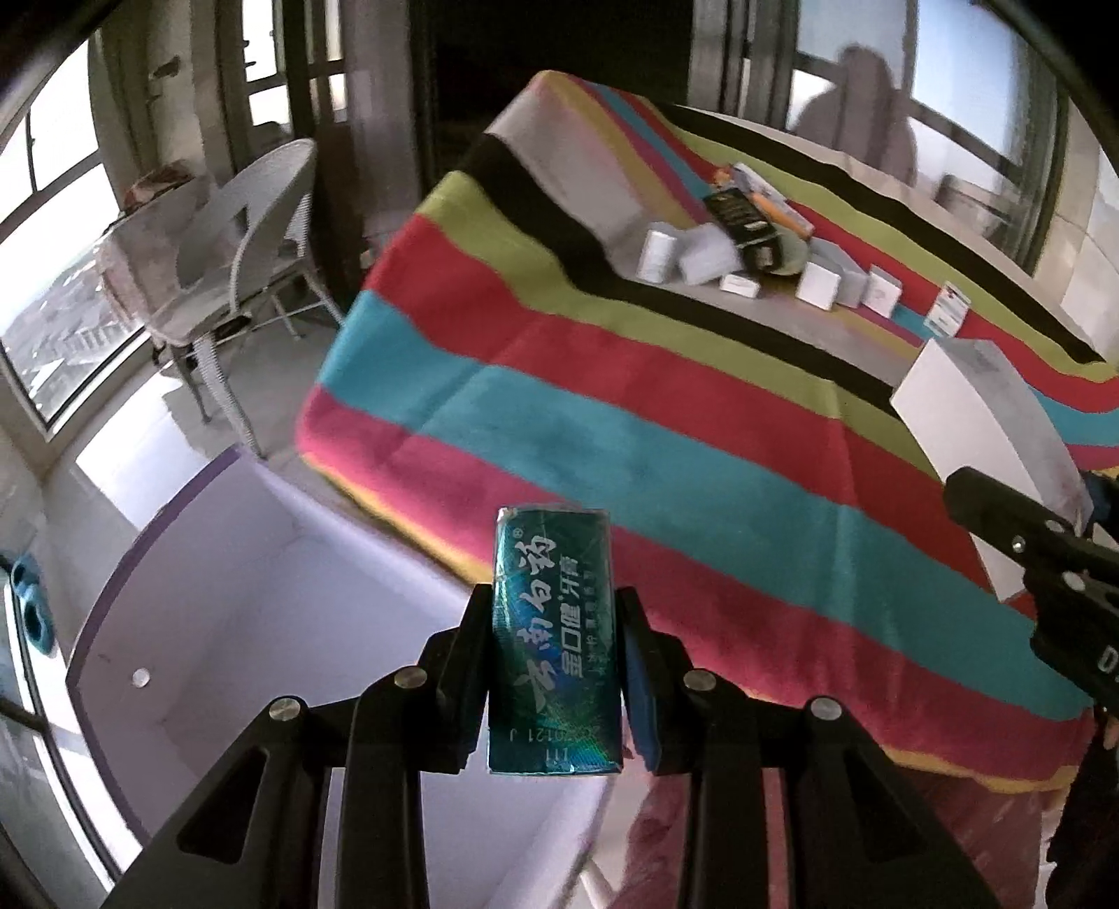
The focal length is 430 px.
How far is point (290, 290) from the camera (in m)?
1.29
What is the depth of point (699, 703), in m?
0.07
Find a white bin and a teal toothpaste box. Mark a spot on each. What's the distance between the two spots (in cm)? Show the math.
White bin: pixel (266, 595), depth: about 26.7 cm
Teal toothpaste box: pixel (553, 637), depth: about 9.1 cm
Gap across the image: about 22.4 cm
Depth gap = 26.7 - 9.1 = 17.6 cm
Total distance = sqrt(gap across the image^2 + depth gap^2) = sqrt(22.4^2 + 17.6^2) = 28.5 cm
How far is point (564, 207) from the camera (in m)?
0.26
